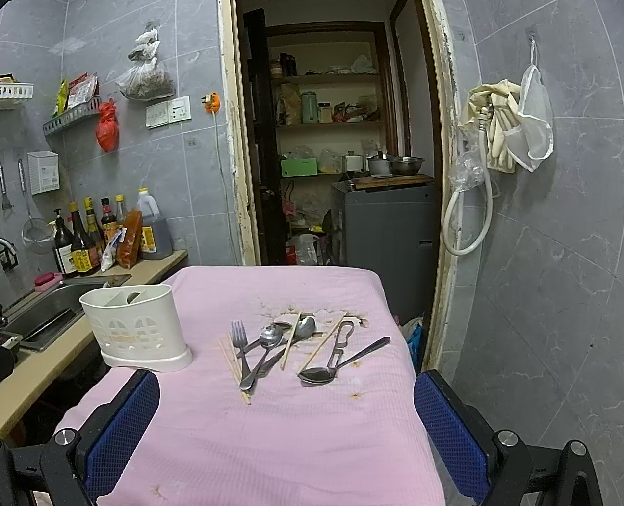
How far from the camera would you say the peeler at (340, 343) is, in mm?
Maybe 470 millimeters.
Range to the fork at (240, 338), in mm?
That's 498 millimeters.
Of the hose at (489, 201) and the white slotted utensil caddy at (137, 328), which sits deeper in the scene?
The hose is the more distant one.
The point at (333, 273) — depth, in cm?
I'd estimate 71.8 centimeters.
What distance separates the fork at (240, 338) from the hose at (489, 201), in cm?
Around 79.9 centimeters.
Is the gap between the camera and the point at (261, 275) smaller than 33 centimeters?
no
